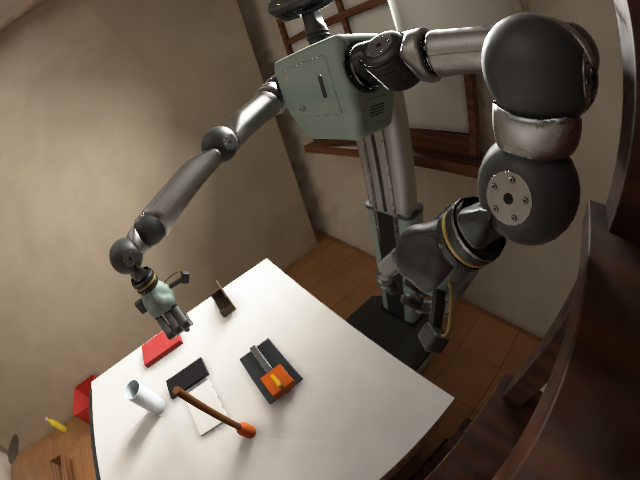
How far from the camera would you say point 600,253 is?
0.315 feet

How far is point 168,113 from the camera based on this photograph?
1.32 m

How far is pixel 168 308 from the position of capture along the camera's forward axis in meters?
0.47

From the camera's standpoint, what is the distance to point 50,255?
1.02 meters

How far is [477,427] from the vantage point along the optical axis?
0.28 m

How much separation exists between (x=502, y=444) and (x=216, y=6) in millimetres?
2425

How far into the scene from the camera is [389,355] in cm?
56.7

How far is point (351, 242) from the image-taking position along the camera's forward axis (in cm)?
234.2

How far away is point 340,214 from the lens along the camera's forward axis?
2224 mm

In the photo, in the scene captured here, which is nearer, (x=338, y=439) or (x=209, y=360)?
(x=338, y=439)

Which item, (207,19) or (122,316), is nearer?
(207,19)

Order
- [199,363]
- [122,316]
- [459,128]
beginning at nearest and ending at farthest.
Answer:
[199,363] → [459,128] → [122,316]

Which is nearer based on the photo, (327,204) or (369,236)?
(369,236)

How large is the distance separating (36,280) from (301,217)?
230.0 cm

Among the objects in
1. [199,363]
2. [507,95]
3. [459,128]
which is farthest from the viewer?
[459,128]

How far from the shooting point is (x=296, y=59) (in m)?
0.54

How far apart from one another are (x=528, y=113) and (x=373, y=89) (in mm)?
516

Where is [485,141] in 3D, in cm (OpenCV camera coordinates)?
(73.2, -43.6, 90.4)

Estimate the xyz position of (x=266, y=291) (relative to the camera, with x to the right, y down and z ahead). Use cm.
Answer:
(-19.0, 18.3, 87.9)

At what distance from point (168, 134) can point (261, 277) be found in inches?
47.79

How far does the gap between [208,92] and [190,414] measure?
5.878 feet

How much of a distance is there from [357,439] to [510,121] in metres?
0.58

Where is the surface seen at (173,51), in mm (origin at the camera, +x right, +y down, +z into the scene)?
(-966, -1244, 1157)
